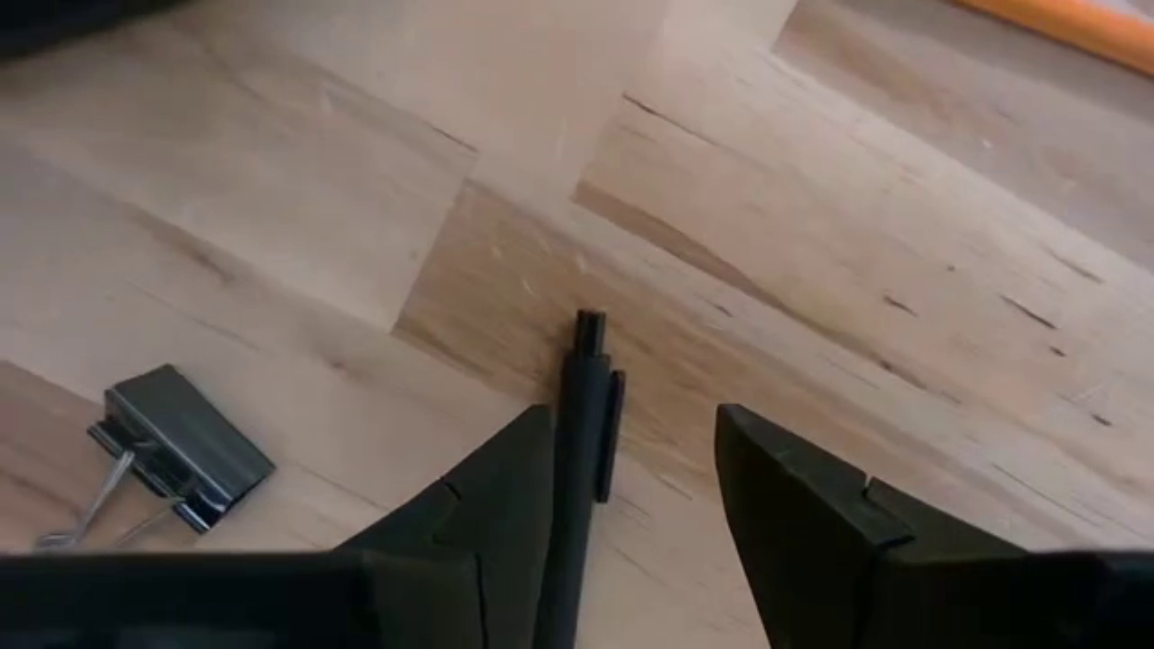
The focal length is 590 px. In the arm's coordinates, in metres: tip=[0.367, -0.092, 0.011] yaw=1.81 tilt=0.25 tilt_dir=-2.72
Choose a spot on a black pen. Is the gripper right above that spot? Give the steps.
Black pen: pixel (585, 406)
Where the gripper would land: (640, 402)
Gap right in the picture ≈ -0.012 m
Gap up in the picture ≈ 0.000 m
Picture right, in the arm's axes = (cos(yaw), sin(yaw)) = (cos(1.81), sin(1.81)) = (-0.237, 0.972)
Picture up, in the arm's axes = (-sin(yaw), cos(yaw)) = (-0.972, -0.237)
Move = gap right × picture right + gap up × picture up = -0.012 × (-0.237, 0.972) + 0.000 × (-0.972, -0.237) = (0.003, -0.012) m
Goal = tip + move = (0.367, -0.092) + (0.003, -0.012) = (0.370, -0.104) m
Length of the move = √(0.003² + (-0.012)²) = 0.012 m
Lined up (within 0.02 m)? 0.012 < 0.02, so yes
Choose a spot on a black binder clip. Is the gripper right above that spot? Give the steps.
Black binder clip: pixel (170, 453)
Where the gripper would land: (640, 402)
Gap right in the picture ≈ -0.095 m
Gap up in the picture ≈ -0.008 m
Picture right, in the arm's axes = (cos(yaw), sin(yaw)) = (cos(1.81), sin(1.81)) = (-0.237, 0.972)
Picture up, in the arm's axes = (-sin(yaw), cos(yaw)) = (-0.972, -0.237)
Move = gap right × picture right + gap up × picture up = -0.095 × (-0.237, 0.972) + (-0.008) × (-0.972, -0.237) = (0.030, -0.090) m
Goal = tip + move = (0.367, -0.092) + (0.030, -0.090) = (0.397, -0.182) m
Length of the move = √(0.030² + (-0.090)²) = 0.095 m
Lined up (within 0.02 m)? 0.095 ≥ 0.02, so no
